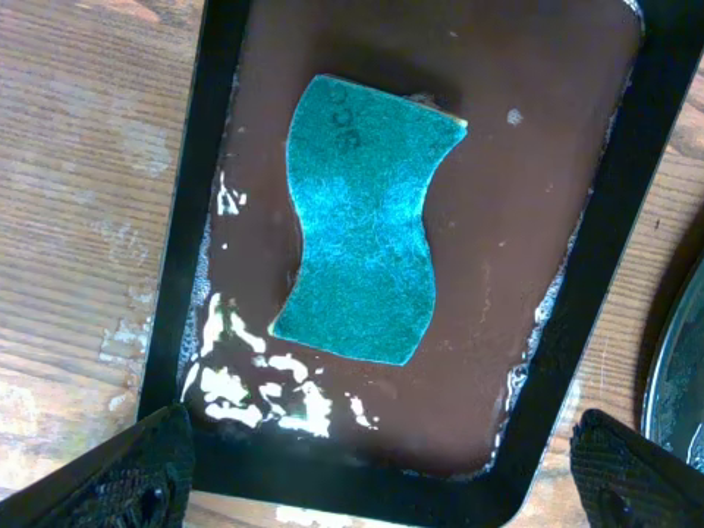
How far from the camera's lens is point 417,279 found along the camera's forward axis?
0.705 ft

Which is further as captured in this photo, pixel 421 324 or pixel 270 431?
pixel 270 431

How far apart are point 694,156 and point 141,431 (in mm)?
268

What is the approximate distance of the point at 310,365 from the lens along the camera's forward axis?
247 millimetres

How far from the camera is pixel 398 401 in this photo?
0.832ft

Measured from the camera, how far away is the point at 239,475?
241mm

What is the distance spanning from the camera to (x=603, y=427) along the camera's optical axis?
0.082 m

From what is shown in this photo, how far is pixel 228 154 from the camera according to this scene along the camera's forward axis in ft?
0.723

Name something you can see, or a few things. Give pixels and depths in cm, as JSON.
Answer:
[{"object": "wet rectangular brown tray", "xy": [189, 220], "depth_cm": 21.0}, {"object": "green sponge", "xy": [357, 220], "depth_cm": 20.4}]

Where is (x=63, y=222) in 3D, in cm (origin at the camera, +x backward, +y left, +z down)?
(-23.3, 13.5, -2.0)

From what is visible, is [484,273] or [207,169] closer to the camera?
[207,169]

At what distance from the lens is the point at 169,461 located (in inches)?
3.52

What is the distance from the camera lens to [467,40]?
20.9 cm

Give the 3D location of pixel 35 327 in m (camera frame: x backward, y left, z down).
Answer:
(-0.246, 0.156, 0.032)

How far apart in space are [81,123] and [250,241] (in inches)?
3.57

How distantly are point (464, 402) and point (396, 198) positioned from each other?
0.123m

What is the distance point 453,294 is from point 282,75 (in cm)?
13.1

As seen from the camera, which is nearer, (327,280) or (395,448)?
(327,280)
